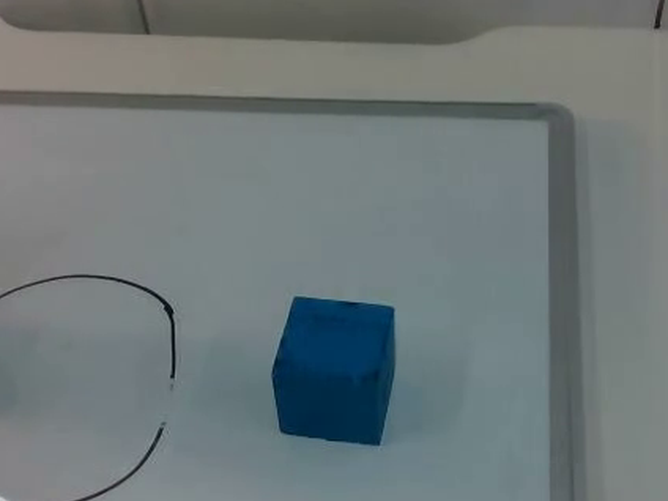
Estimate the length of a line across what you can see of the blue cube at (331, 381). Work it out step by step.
Real span ≈ 6.8 cm
Edges: (325, 440), (341, 301)
Apparent span = √((341 - 325)² + (440 - 301)²) = 140 px
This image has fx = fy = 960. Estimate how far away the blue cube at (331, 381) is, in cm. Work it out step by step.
Distance = focal length × real span / apparent span = 960 × 6.8 / 140 = 46.6 cm
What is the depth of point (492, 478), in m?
0.45
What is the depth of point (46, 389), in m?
0.50
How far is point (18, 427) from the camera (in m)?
0.48
